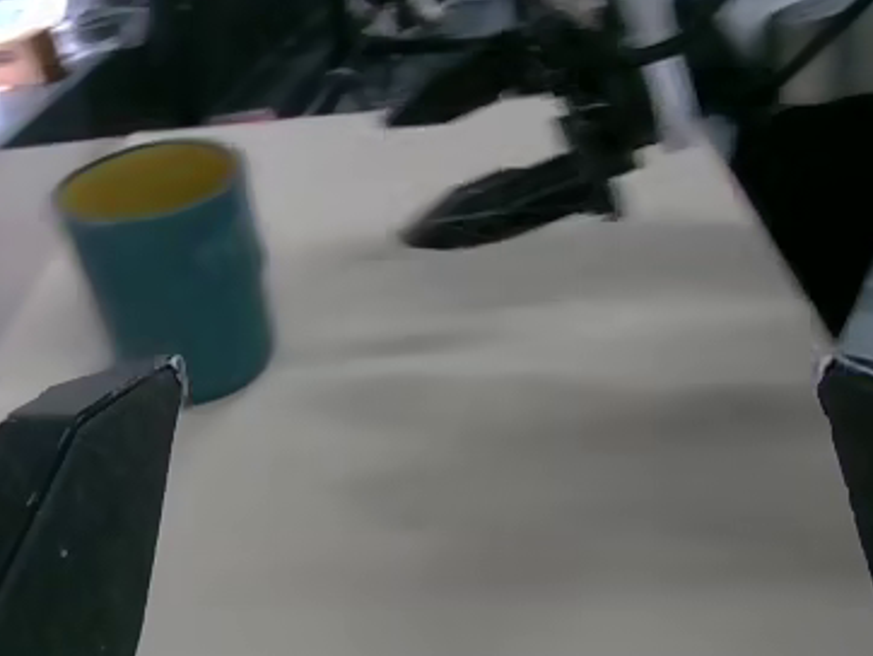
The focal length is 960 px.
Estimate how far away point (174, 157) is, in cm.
40.8
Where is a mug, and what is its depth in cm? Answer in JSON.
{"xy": [167, 266], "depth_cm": 37.3}
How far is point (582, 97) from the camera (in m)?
0.353
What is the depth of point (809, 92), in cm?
35.6
